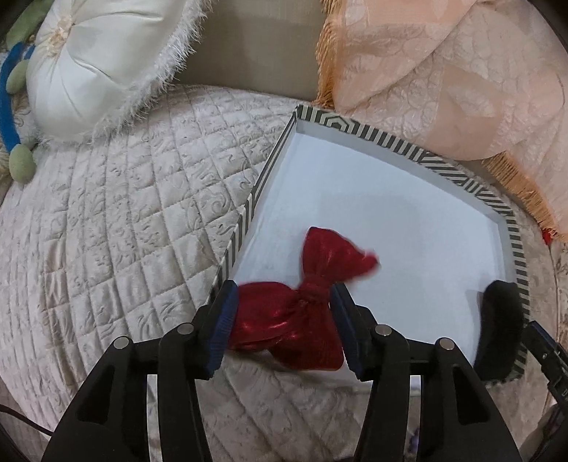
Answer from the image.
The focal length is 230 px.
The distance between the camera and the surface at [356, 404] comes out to 123 millimeters.
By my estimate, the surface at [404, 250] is 183 millimeters from the camera.
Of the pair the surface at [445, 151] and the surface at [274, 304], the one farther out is the surface at [445, 151].
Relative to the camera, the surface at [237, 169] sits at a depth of 210 millimeters.
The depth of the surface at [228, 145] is 225 millimeters.
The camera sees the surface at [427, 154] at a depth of 203 millimeters.
